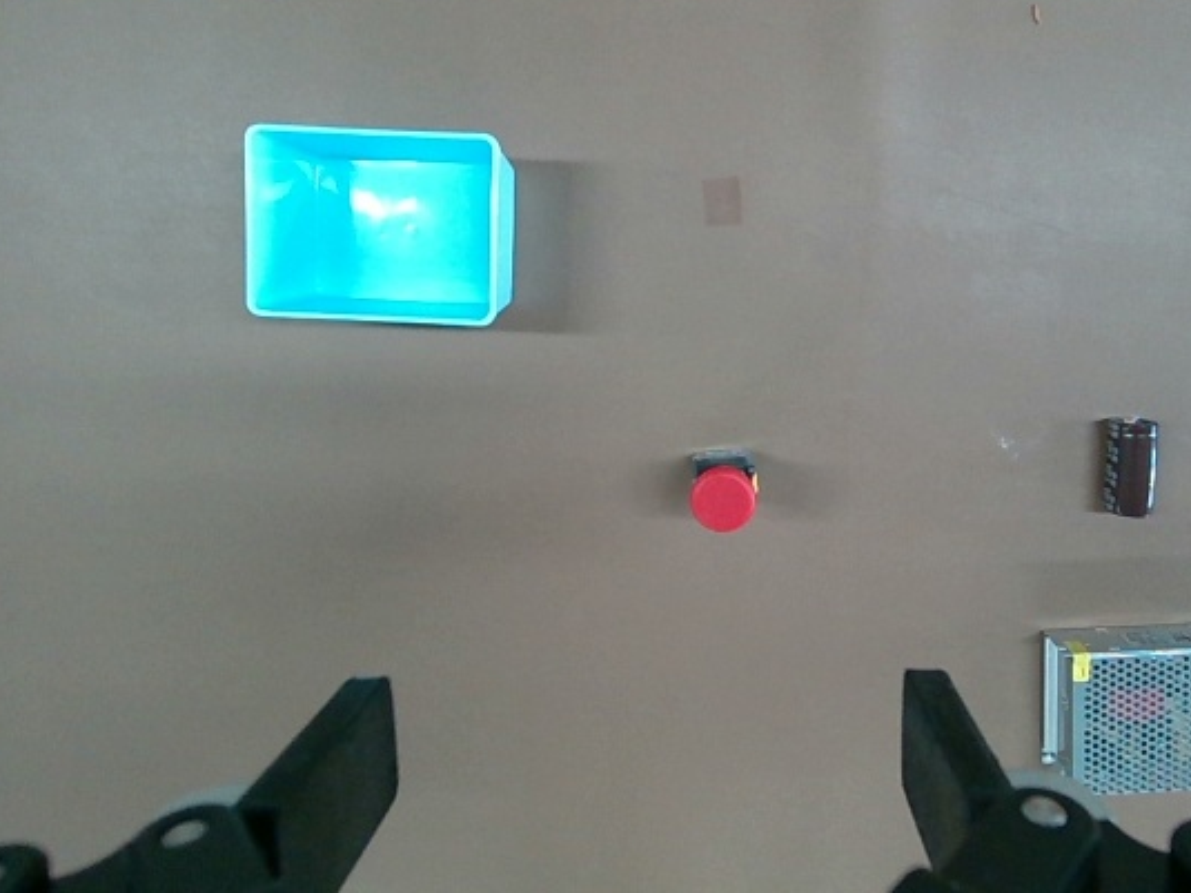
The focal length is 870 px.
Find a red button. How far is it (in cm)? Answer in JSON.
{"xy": [724, 493], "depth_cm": 50.8}
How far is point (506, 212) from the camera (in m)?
0.53
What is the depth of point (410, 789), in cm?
60.6
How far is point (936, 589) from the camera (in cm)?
58.8
